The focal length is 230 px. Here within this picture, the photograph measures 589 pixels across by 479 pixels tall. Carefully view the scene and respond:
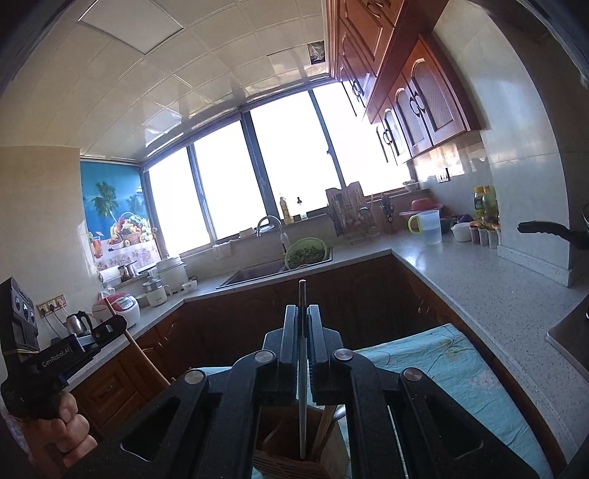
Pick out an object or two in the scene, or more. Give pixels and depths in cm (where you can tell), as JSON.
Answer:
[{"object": "thin metal chopstick", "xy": [302, 390]}, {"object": "grey countertop", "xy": [479, 280], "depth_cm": 49.0}, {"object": "jug", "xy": [429, 226], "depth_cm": 92.8}]

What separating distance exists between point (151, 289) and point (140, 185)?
1.25 metres

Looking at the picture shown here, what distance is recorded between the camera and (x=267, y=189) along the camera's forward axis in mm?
1787

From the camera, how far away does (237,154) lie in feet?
5.84

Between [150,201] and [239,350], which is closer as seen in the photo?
[239,350]

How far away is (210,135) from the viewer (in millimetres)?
1769

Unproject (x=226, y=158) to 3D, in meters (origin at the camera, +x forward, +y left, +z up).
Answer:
(1.797, 0.638, 0.819)

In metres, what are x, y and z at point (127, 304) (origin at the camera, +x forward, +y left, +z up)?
(0.971, 0.954, -0.290)

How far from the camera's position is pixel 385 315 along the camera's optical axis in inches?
46.26

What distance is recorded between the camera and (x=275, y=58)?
1.16m

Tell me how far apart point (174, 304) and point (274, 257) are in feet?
2.70

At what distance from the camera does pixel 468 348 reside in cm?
34.6

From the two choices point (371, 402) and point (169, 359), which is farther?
point (169, 359)

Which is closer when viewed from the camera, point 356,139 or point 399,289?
point 399,289

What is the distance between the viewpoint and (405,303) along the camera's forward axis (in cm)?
102.5

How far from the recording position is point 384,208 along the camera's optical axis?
144.4 centimetres

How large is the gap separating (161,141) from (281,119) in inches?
47.19

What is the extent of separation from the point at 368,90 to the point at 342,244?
100.2 cm
